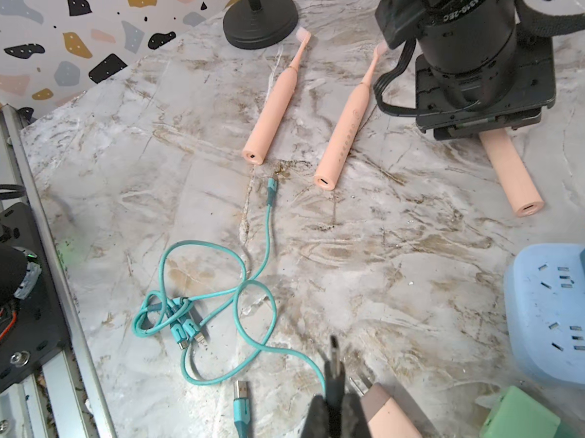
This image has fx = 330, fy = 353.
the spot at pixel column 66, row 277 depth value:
37.6 centimetres
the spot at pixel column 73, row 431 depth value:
29.6 centimetres
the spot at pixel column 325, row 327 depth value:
28.0 centimetres
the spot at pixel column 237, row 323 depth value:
29.0 centimetres
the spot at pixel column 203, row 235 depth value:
35.8 centimetres
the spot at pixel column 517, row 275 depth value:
23.0 centimetres
